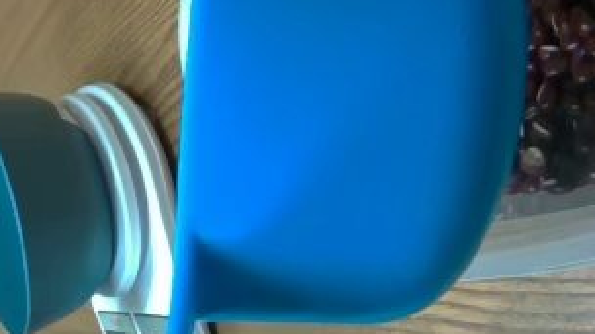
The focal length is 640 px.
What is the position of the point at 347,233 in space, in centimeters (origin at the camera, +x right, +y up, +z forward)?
(0.6, -0.8, 7.9)

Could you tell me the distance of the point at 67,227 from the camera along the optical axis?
340mm

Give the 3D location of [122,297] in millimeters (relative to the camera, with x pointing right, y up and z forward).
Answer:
(-124, -93, 432)

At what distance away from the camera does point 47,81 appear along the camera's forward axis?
0.533m

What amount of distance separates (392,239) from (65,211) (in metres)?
0.295

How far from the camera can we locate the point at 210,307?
7.7cm

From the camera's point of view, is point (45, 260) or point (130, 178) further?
point (130, 178)

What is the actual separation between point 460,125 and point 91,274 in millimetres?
325

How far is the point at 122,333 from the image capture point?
453mm

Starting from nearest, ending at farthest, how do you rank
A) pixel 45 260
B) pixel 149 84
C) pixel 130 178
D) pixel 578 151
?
pixel 578 151
pixel 45 260
pixel 130 178
pixel 149 84

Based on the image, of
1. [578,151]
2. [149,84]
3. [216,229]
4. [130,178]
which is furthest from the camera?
[149,84]

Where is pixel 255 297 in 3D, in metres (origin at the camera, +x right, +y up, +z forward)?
(-0.005, -0.016, 0.079)

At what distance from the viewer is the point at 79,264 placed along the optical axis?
352 mm

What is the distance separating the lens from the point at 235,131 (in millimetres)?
76

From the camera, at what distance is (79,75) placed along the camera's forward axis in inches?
18.78

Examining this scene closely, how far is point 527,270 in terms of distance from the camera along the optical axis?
5.70 inches

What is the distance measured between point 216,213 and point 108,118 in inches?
12.66

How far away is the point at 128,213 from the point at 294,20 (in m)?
0.310

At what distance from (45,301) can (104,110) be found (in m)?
0.123

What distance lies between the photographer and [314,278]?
80mm

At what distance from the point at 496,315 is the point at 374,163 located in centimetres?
17.4

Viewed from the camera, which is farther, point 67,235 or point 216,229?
point 67,235
